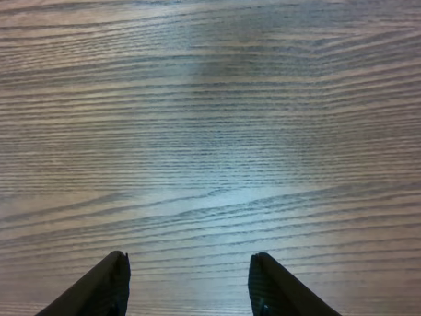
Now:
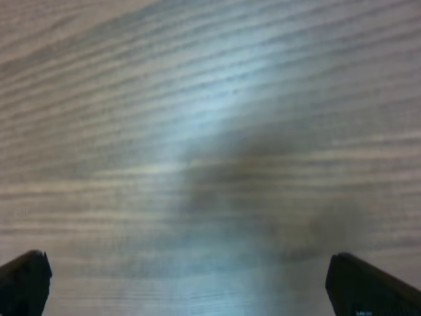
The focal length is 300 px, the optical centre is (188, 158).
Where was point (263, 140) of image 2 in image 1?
out of view
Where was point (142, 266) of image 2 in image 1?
[273, 56]
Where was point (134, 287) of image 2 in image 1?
[256, 89]
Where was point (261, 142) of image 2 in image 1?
out of view
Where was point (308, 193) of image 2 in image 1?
out of view
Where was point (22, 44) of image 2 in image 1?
out of view
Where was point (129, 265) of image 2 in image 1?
[254, 55]
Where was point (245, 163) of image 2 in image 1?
out of view
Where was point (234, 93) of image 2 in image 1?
out of view
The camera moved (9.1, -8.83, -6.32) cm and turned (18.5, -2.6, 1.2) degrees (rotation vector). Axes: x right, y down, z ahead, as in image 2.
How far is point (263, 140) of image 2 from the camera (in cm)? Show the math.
Same point in image 1: out of view, so can't triangulate
Estimated depth ≈ 21.0 cm
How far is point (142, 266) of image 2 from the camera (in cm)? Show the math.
Same point in image 1: (273, 56)
Lens distortion: small
Without the rotation = (273, 56) rotated by (-18.5, 2.6, -1.2) degrees = (282, 154)
Disparity in x = 282 − 142 = 140 px
Pixels from centre = 282 − 188 = 94 px
Depth = (focal length × move right − pixels from centre × move ahead) / disparity = (300 × 9.1 − 94 × (-6.32)) / 140 = (2730 − (-594.08)) / 140 = 3324.08 / 140 = 23.7 cm
